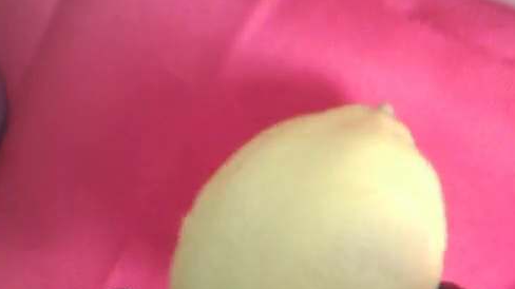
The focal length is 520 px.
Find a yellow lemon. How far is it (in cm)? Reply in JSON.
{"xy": [308, 265], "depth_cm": 9.7}
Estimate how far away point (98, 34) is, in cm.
16.1
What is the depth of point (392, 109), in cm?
14.1
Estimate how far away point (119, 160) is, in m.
0.158
